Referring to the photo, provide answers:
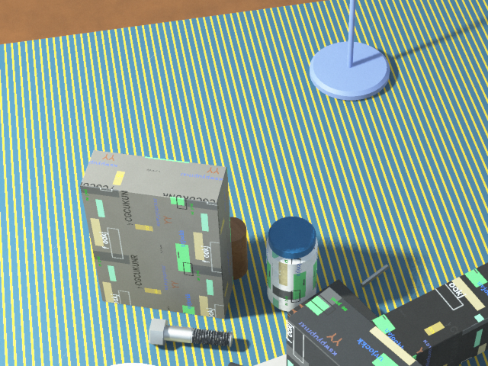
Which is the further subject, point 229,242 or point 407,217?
point 407,217

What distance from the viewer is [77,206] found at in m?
1.621

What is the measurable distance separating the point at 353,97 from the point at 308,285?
0.386 m

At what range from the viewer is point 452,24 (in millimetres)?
1854

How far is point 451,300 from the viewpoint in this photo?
1.404 m

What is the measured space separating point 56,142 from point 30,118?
0.067m

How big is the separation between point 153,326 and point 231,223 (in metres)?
0.164

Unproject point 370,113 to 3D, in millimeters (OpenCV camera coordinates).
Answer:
(186, -101, 1725)

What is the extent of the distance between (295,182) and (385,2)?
41.6 centimetres

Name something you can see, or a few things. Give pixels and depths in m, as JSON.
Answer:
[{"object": "box", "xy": [160, 232], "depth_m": 1.380}]

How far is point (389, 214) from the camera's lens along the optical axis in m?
1.596

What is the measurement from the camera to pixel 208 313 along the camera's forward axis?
58.42 inches

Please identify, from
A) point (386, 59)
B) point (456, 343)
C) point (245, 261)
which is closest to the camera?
point (456, 343)

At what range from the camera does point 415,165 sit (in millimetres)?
1655

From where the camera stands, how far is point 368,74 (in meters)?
1.756

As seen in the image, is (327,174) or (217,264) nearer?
(217,264)

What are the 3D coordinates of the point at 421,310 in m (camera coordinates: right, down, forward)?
(0.211, 0.152, 1.395)

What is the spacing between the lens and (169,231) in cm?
137.4
